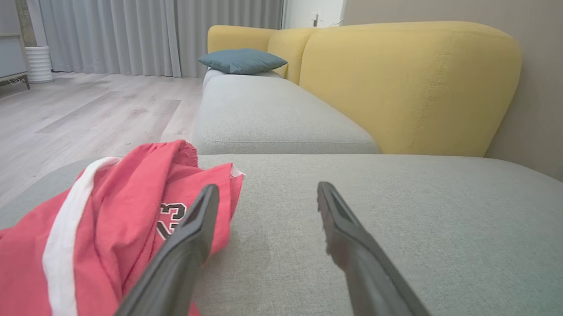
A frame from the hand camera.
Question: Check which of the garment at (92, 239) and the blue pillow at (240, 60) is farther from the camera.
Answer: blue pillow

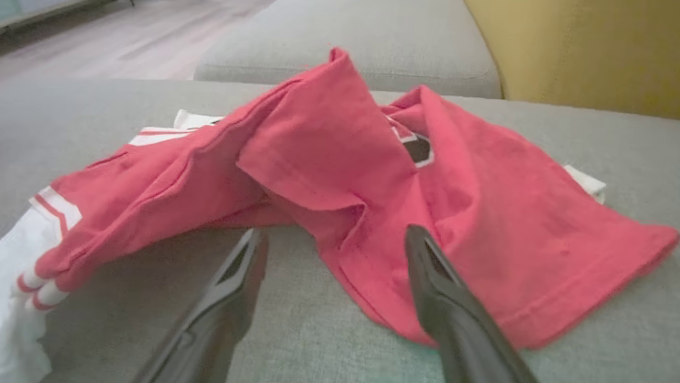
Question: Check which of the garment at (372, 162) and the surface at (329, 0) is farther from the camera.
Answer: surface at (329, 0)

